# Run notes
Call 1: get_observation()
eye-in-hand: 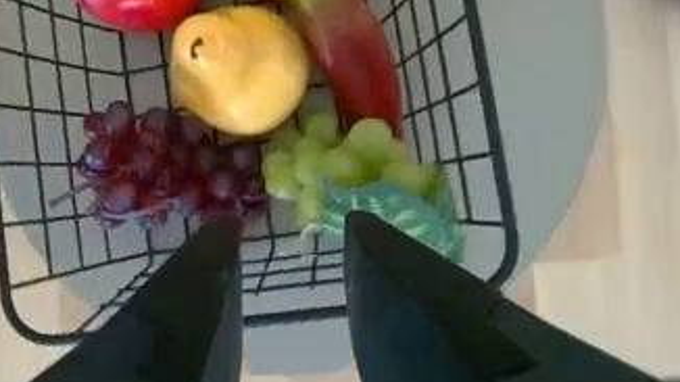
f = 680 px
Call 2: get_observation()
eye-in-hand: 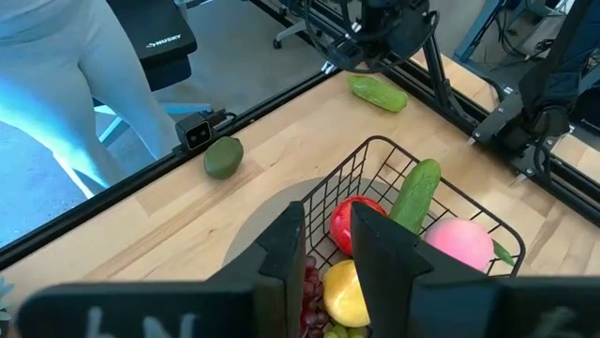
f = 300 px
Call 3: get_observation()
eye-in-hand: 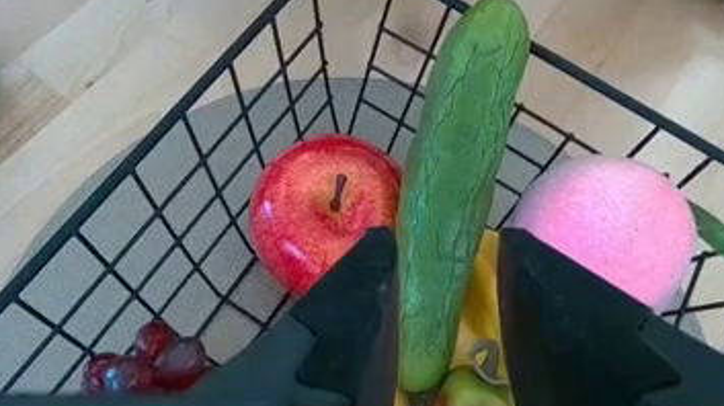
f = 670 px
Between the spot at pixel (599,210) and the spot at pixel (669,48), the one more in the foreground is the spot at pixel (599,210).
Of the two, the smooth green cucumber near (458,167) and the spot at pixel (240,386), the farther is the smooth green cucumber near (458,167).
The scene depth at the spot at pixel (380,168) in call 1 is 12.2 inches.
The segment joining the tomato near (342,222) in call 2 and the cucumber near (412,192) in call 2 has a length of 3.9 inches.
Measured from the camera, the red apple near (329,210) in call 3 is 11.7 inches away.
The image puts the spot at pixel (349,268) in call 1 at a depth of 4.0 inches.
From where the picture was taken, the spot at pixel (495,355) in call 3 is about 11.0 inches away.
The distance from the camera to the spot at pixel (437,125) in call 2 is 24.4 inches.
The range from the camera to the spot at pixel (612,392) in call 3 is 2.6 inches.
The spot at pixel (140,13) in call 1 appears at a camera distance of 13.7 inches.
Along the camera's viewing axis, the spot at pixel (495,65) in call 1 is 16.0 inches out.
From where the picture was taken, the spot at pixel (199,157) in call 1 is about 14.2 inches away.
